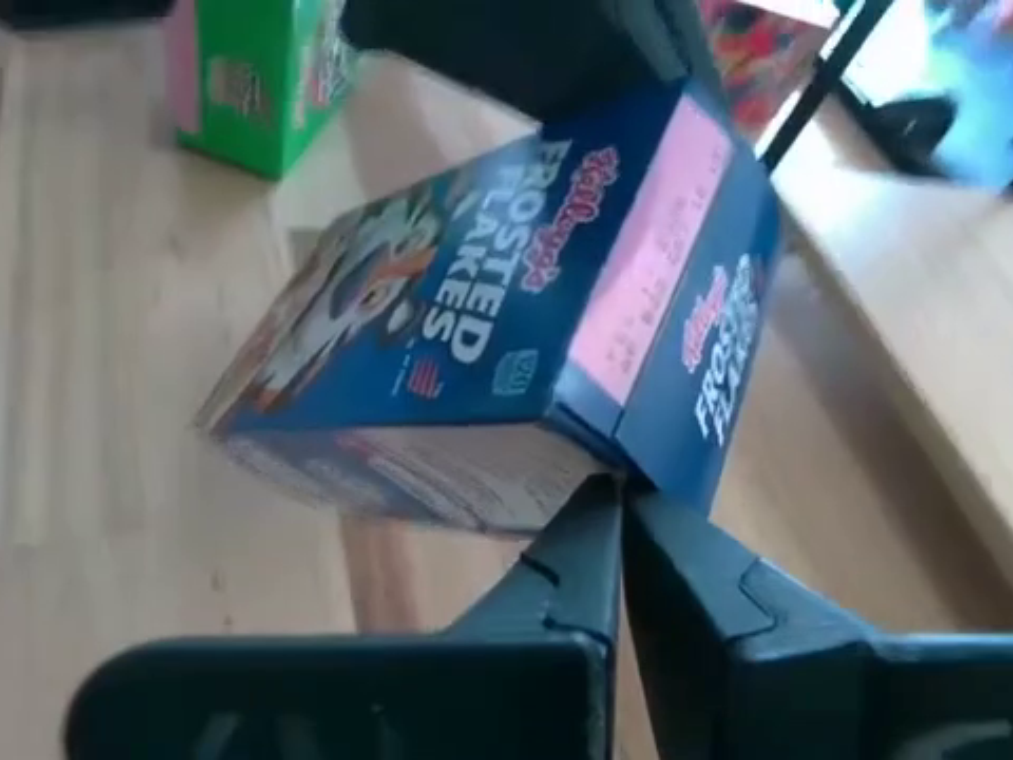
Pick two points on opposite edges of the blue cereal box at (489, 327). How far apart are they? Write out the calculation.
Physical size: about 8.0 cm
Opposite edges: (469, 162), (515, 533)
Size in the image = sqrt((515 - 469)^2 + (533 - 162)^2) = 374 px
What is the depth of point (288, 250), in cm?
25.2
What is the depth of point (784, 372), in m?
0.31
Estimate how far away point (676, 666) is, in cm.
7.6
